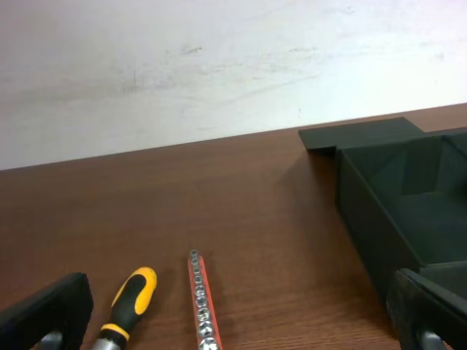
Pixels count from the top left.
Operator: From the tips of the fingers, how far forward along the approach axis is the screwdriver at <131, 300>?
A: 6.2 cm B: 12.3 cm
Robot: B
Operator: Does the screwdriver at <131, 300> appear on the right-hand side relative to the gripper?
A: No B: Yes
Robot: A
Operator: by how far is the screwdriver at <131, 300> above or below the gripper axis in the wrist cam image
A: up 14.2 cm B: down 14.2 cm
Robot: B
